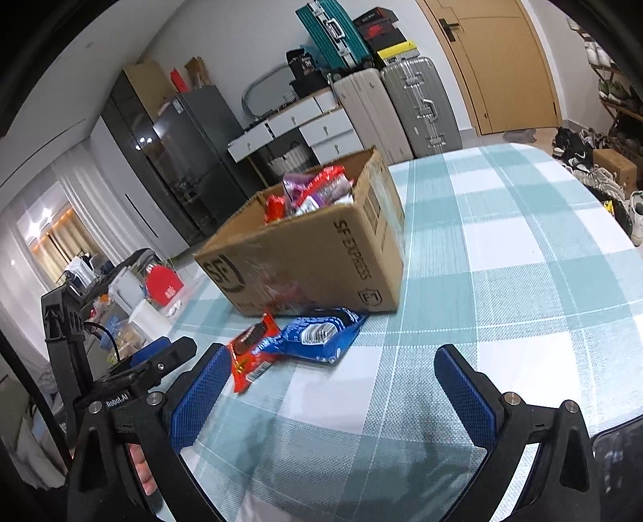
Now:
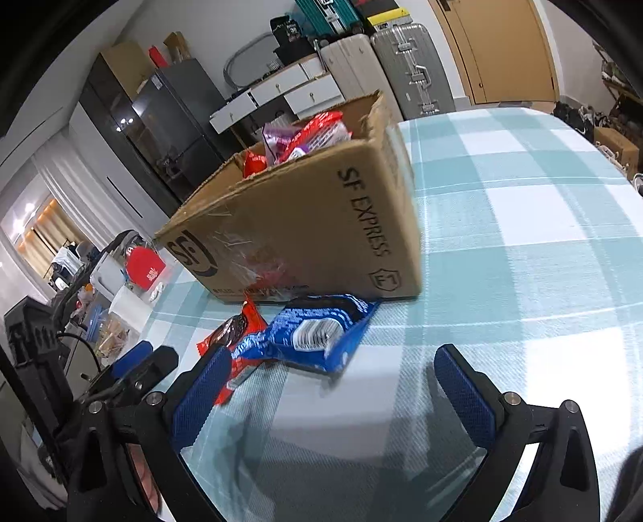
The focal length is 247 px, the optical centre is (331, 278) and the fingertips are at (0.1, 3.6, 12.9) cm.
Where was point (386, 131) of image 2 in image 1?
[372, 190]
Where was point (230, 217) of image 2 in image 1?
[260, 248]
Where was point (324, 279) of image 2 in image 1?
[327, 296]
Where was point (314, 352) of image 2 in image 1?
[315, 345]
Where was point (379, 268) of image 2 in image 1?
[365, 288]
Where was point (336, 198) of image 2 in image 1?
[334, 239]
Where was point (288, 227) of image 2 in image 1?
[301, 258]
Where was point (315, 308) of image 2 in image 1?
[318, 317]
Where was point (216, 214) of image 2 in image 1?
[250, 245]
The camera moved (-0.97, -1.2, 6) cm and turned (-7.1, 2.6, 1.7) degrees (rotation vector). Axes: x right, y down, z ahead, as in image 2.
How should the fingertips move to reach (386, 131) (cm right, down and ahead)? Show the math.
Match in image 1: (372, 190)
Lens distortion: too large to triangulate
Depth by eye ≈ 12.8 cm
Right of the camera ≈ 3.4 cm
Down from the camera ≈ -8.9 cm
Offset = (right, down, depth) − fingertips = (3.4, -8.9, 12.8) − (0.1, 3.6, 12.9) = (3.3, -12.5, -0.1) cm
Between the fingers? no
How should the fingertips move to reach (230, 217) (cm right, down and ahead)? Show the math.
Match in image 1: (260, 248)
Lens distortion: too large to triangulate
Depth by eye ≈ 14.0 cm
Right of the camera ≈ -6.2 cm
Down from the camera ≈ -3.7 cm
Offset = (right, down, depth) − fingertips = (-6.2, -3.7, 14.0) − (0.1, 3.6, 12.9) = (-6.3, -7.3, 1.1) cm
Between the fingers? no
